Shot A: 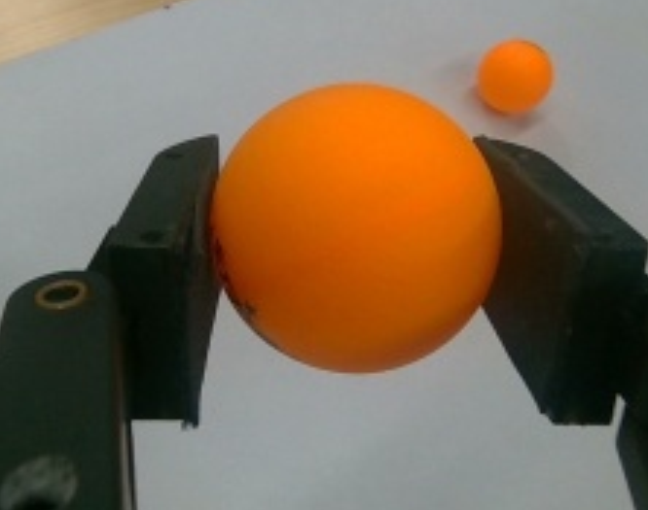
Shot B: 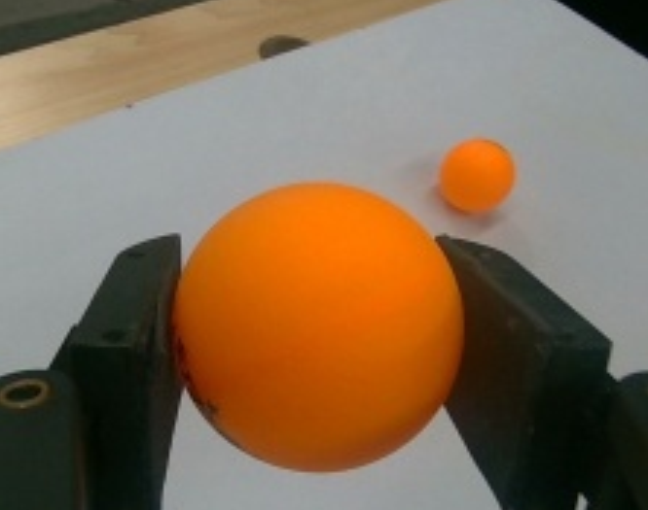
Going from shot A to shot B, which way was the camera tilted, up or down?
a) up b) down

a

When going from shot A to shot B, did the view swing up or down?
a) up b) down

a

